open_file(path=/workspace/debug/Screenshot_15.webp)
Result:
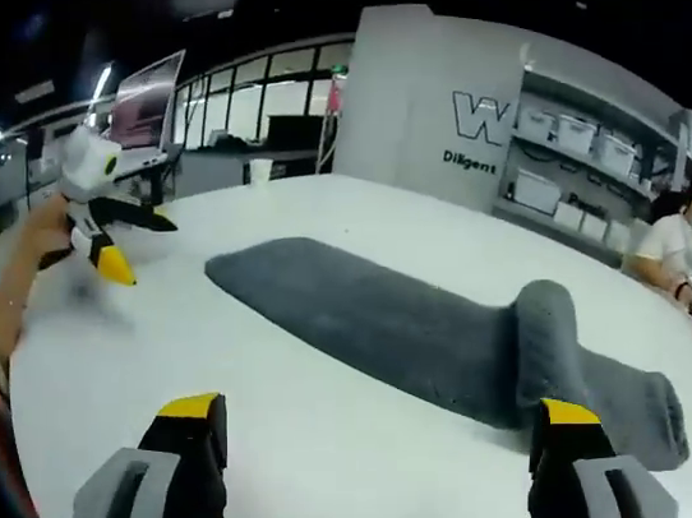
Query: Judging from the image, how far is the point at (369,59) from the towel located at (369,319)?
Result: Roughly 294.8 centimetres.
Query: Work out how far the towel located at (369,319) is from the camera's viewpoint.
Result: Roughly 27.1 centimetres.
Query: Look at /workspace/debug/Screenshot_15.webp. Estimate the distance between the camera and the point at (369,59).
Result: Roughly 226.0 centimetres.
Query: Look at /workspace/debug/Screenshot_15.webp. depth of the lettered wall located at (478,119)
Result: Roughly 209.6 centimetres.
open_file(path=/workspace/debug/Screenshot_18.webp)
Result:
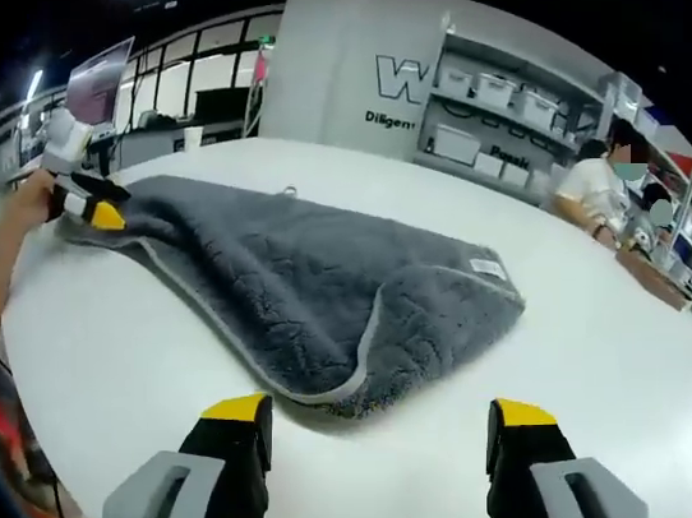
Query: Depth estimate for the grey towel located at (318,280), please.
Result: Roughly 24.1 centimetres.
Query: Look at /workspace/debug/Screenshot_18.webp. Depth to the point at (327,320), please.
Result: Roughly 19.6 centimetres.
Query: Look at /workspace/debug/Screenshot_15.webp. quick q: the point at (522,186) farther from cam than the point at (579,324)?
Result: Yes.
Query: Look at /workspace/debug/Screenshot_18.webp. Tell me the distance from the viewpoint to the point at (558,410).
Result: Roughly 14.0 centimetres.
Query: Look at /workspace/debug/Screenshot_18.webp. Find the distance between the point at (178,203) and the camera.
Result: Roughly 27.9 centimetres.
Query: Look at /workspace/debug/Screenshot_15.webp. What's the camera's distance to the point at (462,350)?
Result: Roughly 23.6 centimetres.
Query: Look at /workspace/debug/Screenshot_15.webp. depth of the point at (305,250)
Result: Roughly 39.9 centimetres.
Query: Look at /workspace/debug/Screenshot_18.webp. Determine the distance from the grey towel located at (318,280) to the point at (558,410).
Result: Roughly 24.1 centimetres.
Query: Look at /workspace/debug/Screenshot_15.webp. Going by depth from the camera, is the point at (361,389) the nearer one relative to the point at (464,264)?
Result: Yes.
